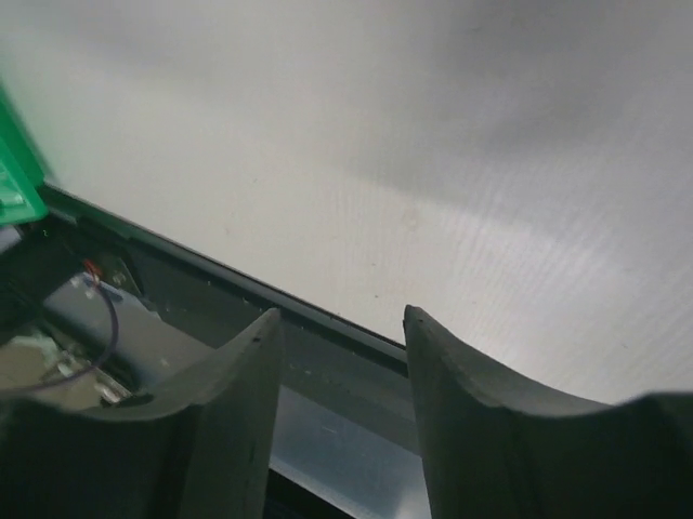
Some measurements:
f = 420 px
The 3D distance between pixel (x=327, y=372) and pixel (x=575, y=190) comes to 266 millimetres.
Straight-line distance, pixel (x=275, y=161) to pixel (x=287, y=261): 81 millimetres.
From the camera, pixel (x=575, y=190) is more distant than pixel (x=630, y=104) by 27 millimetres.
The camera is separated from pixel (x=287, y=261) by 288 millimetres.
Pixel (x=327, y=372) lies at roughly 372 millimetres from the camera.
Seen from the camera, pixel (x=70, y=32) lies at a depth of 233 millimetres.
